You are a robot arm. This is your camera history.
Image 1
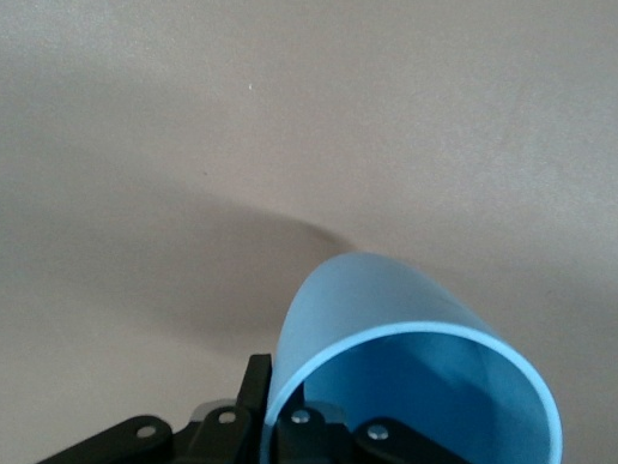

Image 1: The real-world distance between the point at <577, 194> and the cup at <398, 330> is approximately 169 mm.
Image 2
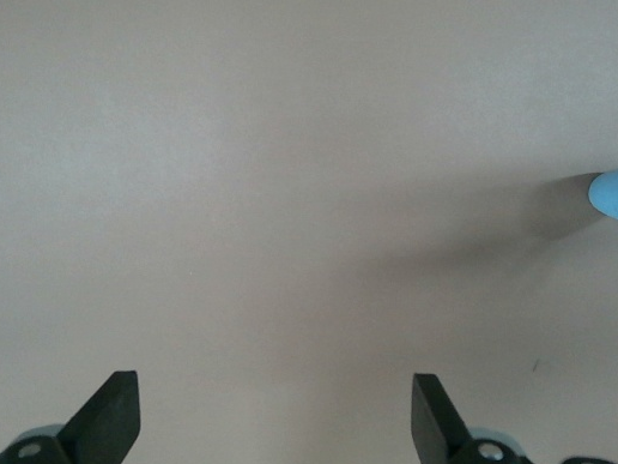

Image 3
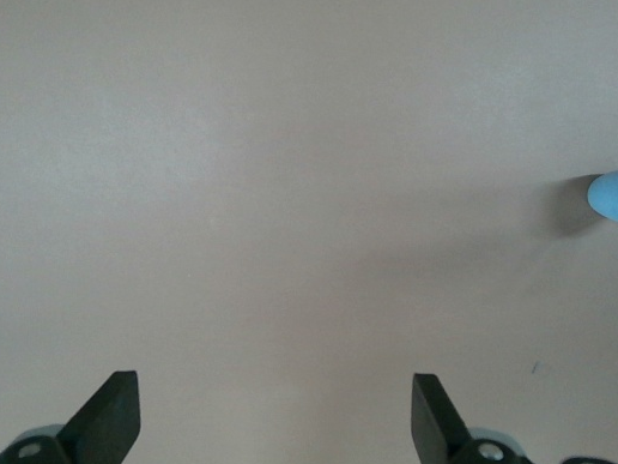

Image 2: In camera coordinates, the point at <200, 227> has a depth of 616 mm.
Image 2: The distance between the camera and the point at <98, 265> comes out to 618 mm.
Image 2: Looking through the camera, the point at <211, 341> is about 637 mm away.
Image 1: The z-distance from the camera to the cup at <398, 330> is 113 mm.
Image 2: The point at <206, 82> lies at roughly 590 mm from the camera.
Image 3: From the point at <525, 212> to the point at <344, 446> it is 411 mm.
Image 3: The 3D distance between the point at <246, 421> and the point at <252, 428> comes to 14 mm.
